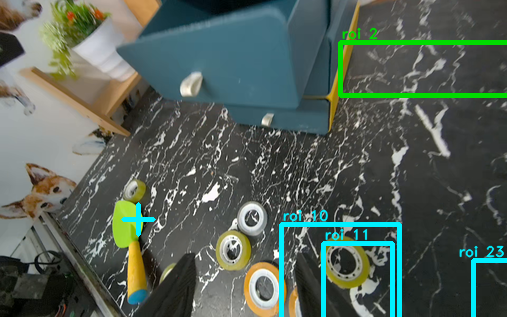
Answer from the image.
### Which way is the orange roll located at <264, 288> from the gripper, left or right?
right

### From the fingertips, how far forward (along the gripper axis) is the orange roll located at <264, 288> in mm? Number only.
74

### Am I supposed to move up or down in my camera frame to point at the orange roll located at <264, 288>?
down

